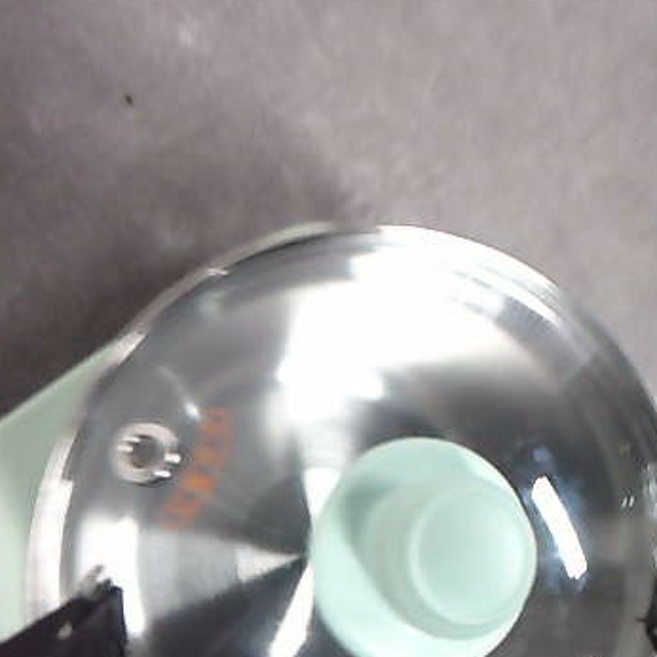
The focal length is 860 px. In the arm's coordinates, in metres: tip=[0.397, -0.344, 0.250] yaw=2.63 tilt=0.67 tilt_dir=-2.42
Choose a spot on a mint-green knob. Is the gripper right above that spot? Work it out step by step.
Mint-green knob: pixel (424, 555)
Going straight down, the gripper lands at: (329, 614)
Offset right in the image: about 0.012 m
Offset up in the image: about 0.010 m
Image right, in the arm's axes = (cos(yaw), sin(yaw)) = (cos(2.63), sin(2.63)) = (-0.872, 0.490)
Image up, in the arm's axes = (-sin(yaw), cos(yaw)) = (-0.490, -0.872)
Move = offset right * image right + offset up * image up = 0.012 * (-0.872, 0.490) + 0.010 * (-0.490, -0.872) = (-0.015, -0.003) m
Goal = tip + move = (0.397, -0.344) + (-0.015, -0.003) = (0.382, -0.347) m
Length of the move = sqrt((-0.015)^2 + (-0.003)^2) = 0.015 m
Lined up (within 0.02 m)? 0.015 < 0.02, so yes
